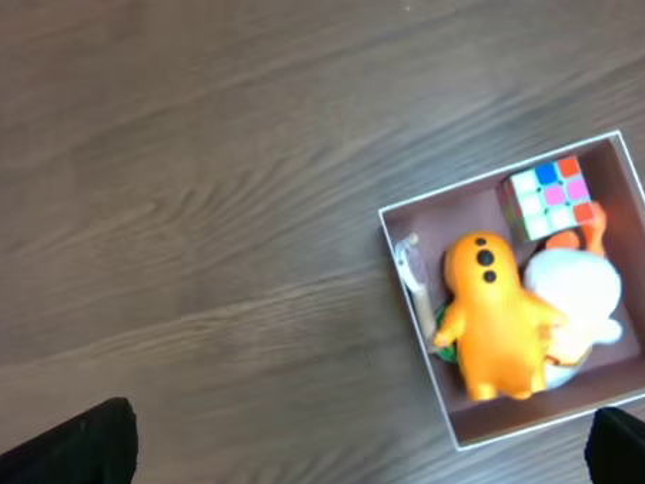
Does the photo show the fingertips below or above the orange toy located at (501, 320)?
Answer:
below
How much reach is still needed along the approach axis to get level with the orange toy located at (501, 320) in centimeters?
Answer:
~23.3 cm
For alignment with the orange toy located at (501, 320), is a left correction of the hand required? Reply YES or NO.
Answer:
NO
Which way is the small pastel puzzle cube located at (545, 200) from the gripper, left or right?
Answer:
right
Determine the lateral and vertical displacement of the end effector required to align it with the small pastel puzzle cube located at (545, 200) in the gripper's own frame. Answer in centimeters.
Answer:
right: 14.7 cm, then down: 5.3 cm
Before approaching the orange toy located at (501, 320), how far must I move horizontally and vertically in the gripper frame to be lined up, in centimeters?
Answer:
right: 10.6 cm, then down: 13.1 cm
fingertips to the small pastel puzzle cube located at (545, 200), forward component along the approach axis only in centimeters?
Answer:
~29.2 cm
